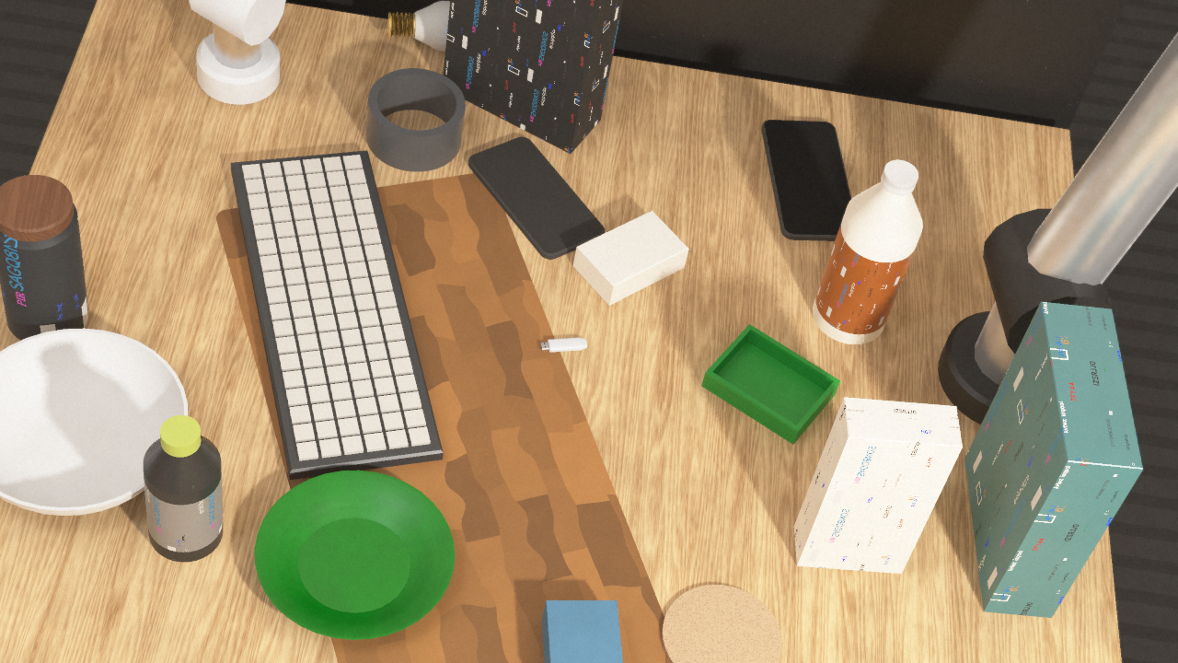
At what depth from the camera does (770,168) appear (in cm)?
189.5

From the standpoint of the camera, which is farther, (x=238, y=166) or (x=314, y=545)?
(x=238, y=166)

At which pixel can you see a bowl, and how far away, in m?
[80,419], 1.604 m

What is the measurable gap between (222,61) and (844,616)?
0.794 meters

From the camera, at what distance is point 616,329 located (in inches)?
68.81

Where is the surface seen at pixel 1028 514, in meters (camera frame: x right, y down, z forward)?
(0.348, 0.144, 1.515)

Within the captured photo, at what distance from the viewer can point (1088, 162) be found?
1557 millimetres

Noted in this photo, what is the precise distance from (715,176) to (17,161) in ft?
4.480

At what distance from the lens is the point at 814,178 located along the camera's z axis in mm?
1892

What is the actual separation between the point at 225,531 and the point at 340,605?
0.387ft

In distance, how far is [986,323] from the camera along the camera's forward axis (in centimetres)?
171.5

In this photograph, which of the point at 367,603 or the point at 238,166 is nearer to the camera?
the point at 367,603

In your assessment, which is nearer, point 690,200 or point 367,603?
point 367,603

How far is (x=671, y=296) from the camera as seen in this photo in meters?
1.782

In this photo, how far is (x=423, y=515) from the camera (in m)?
1.573

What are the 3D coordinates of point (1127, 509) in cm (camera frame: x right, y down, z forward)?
(76.0, 25.1, 270.2)

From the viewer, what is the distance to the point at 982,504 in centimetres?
163.9

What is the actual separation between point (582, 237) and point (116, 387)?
45.4cm
